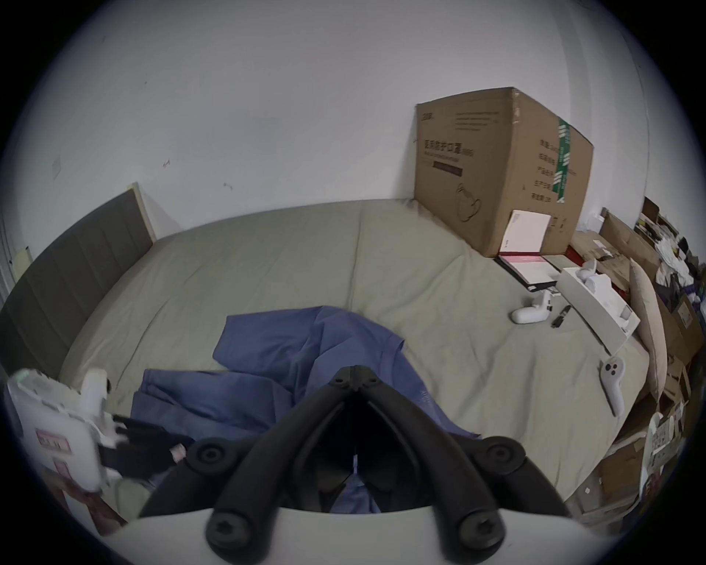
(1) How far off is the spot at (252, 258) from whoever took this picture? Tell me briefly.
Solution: Approximately 565 mm.
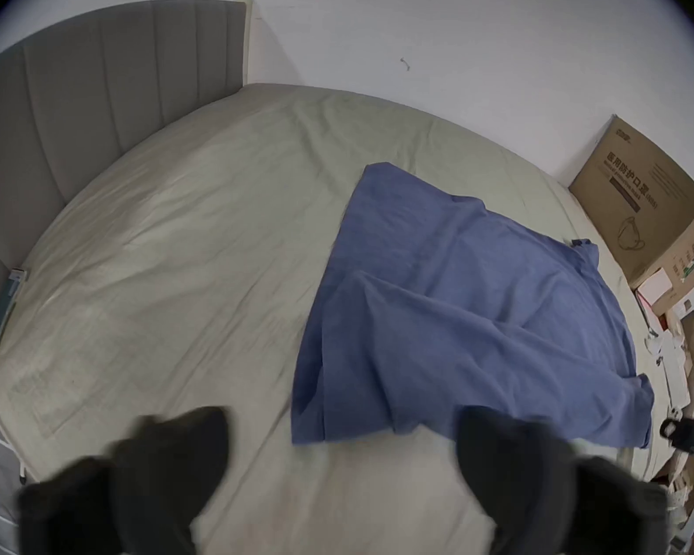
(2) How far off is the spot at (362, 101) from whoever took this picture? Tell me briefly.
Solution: Approximately 702 mm.
